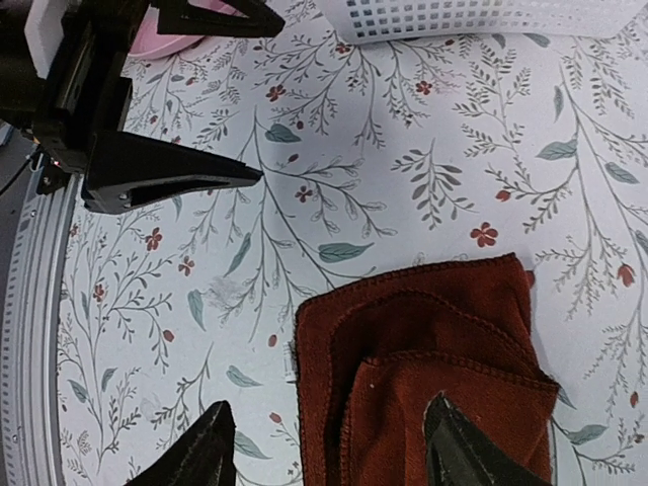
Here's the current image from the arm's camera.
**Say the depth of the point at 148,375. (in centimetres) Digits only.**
22.2

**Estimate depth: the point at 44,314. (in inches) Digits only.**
10.7

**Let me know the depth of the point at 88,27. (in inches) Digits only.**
3.9

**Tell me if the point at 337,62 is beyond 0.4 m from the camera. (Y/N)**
N

